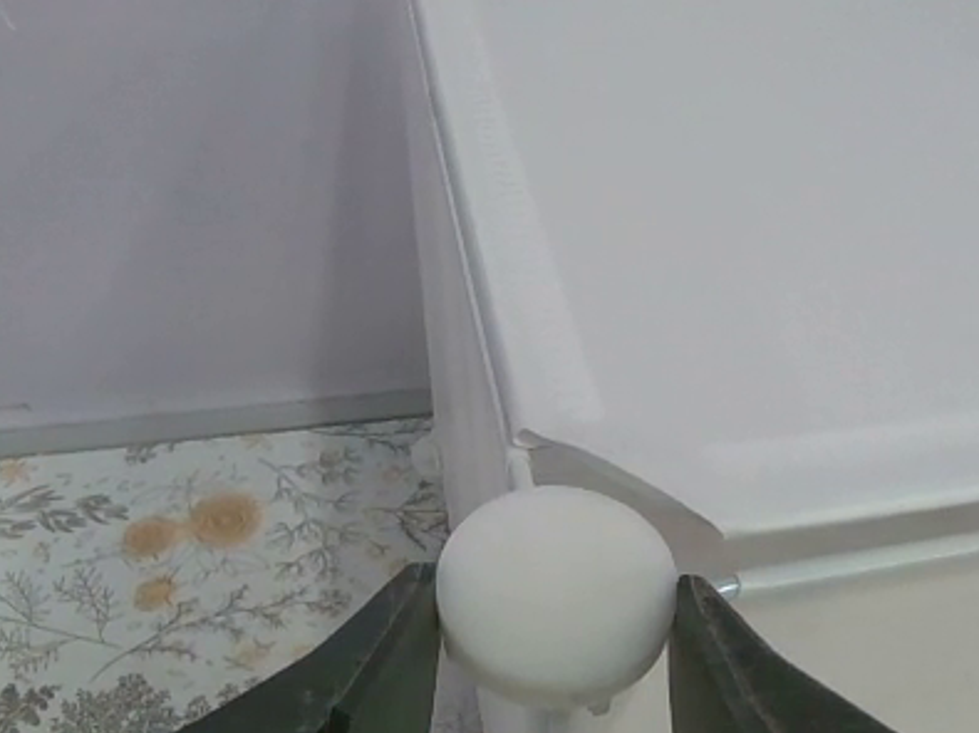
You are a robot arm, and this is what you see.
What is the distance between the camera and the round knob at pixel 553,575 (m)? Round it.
0.13 metres
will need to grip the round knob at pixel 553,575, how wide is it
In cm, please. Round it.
3 centimetres
